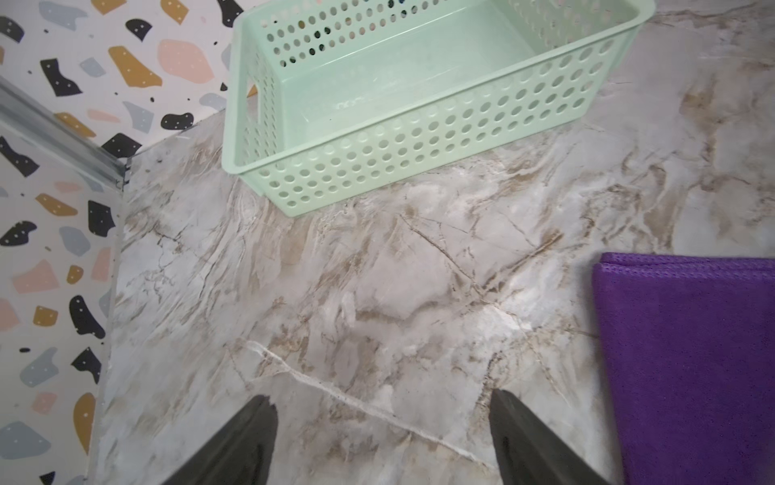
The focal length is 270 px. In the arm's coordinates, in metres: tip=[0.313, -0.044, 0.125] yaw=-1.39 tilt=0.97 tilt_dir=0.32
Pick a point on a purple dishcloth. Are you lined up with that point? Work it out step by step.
Purple dishcloth: at (684, 312)
Where the gripper would land if it went straight down: (415, 403)
Error right in the image ~ 0.181 m
Error up in the image ~ 0.049 m
Image right, in the arm's axes = (cos(yaw), sin(yaw)) = (cos(-1.39), sin(-1.39)) = (0.180, -0.984)
Image up, in the arm's axes = (-sin(yaw), cos(yaw)) = (0.984, 0.180)
Move = error right * image right + error up * image up = 0.181 * (0.180, -0.984) + 0.049 * (0.984, 0.180) = (0.081, -0.169) m
Target = tip + move = (0.313, -0.044) + (0.081, -0.169) = (0.394, -0.213) m
Length of the move = sqrt(0.081**2 + (-0.169)**2) = 0.187 m
Lined up (within 0.02 m)? 0.187 >= 0.02, so no
